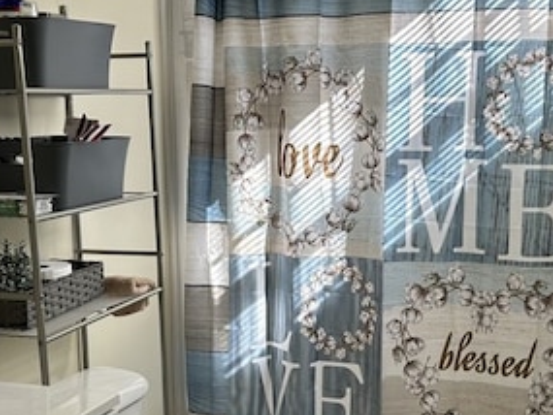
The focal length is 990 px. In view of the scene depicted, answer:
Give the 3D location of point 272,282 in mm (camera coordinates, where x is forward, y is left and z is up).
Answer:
(3115, 12, -236)

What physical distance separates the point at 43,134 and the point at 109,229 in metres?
0.40

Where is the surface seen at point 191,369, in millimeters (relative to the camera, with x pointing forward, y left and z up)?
(3163, 276, -523)

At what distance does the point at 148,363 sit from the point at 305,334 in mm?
500

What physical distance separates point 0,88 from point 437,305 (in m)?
1.48

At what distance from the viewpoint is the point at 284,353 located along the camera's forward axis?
123 inches

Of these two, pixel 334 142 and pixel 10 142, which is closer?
pixel 10 142

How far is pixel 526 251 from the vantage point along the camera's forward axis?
2.84m

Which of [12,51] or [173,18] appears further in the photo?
[173,18]

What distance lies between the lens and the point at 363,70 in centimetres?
296

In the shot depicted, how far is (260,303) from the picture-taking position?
313 cm

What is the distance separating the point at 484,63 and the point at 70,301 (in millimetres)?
1379

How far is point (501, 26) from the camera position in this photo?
283 cm

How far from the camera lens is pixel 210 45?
308 centimetres

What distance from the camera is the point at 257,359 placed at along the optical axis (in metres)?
3.15

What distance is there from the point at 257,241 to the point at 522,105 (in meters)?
0.89

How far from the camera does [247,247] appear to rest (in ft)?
10.2

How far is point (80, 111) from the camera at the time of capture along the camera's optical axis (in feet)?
8.43

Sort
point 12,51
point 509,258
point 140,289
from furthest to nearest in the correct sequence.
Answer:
point 509,258 → point 140,289 → point 12,51

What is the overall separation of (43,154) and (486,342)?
147 centimetres

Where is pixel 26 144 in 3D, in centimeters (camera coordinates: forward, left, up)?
(193, 48, 12)

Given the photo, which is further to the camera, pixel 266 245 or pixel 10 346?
pixel 266 245

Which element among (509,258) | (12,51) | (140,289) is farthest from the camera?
(509,258)
